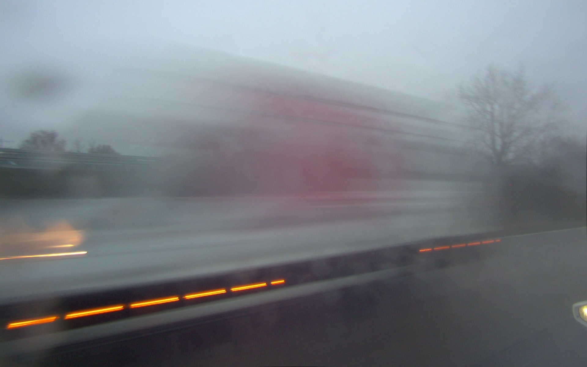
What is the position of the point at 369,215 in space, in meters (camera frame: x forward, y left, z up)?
(3.44, -0.84, -0.33)

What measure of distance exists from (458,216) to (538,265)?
294 cm

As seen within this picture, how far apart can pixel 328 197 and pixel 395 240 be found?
3.59ft

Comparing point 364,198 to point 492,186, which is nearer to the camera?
point 364,198

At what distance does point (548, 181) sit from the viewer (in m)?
23.7

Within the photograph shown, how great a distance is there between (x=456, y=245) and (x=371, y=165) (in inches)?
73.0

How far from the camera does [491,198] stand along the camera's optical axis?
4.74 m

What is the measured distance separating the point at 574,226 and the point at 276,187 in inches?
610

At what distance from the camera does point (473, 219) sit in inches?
176

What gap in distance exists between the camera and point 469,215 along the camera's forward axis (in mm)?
4456

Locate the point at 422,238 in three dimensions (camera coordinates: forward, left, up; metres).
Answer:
(3.92, -1.65, -0.66)

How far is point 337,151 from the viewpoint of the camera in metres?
3.27

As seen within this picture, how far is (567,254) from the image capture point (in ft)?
22.2

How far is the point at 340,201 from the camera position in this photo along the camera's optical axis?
322cm

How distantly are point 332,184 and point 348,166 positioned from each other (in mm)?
288

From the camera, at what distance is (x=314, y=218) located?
306 centimetres

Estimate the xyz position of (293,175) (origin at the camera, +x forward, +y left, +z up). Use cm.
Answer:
(411, 4, 13)

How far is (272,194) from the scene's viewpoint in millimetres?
2583

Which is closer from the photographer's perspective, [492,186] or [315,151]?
[315,151]

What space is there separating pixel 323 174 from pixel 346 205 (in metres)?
0.42

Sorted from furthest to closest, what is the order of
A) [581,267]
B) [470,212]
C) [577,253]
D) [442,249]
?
[577,253] → [581,267] → [470,212] → [442,249]

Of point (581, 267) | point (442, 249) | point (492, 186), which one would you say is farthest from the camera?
point (581, 267)

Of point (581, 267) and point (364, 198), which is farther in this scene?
point (581, 267)
